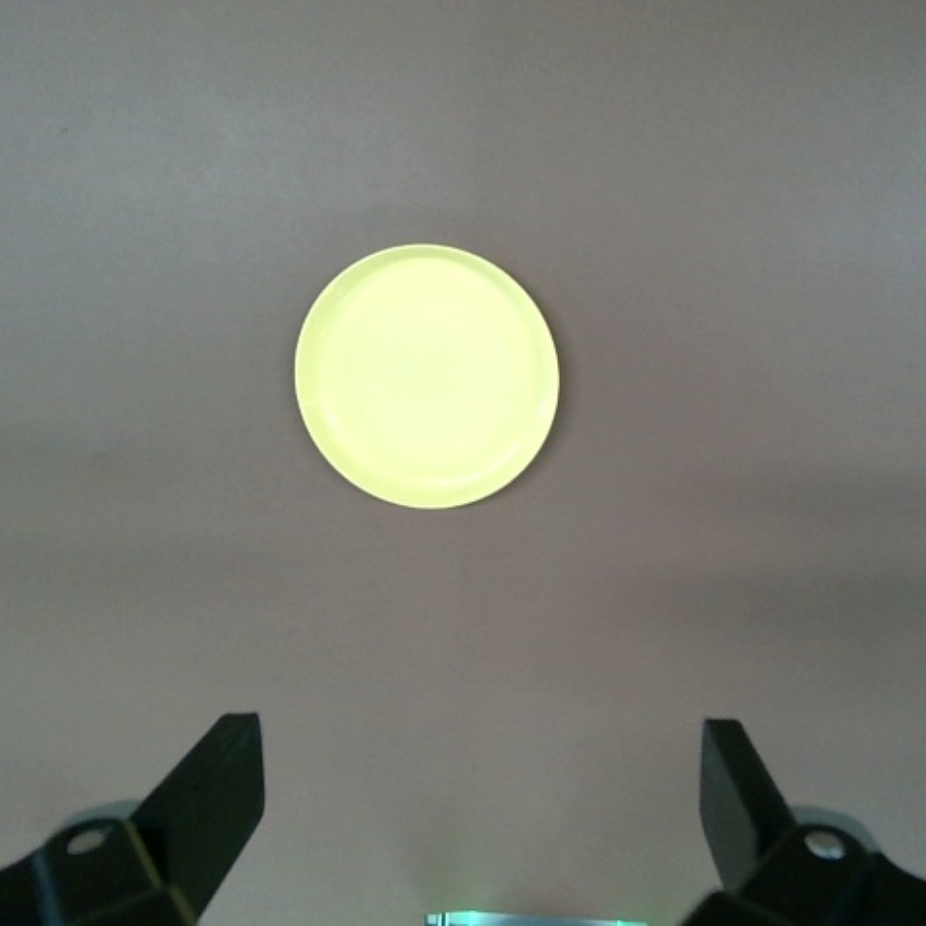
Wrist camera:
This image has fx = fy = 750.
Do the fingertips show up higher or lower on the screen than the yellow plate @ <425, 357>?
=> Lower.
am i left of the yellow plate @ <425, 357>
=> No.
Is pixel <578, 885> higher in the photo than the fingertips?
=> No.
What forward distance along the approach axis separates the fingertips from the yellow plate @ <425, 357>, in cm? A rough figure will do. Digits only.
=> 38
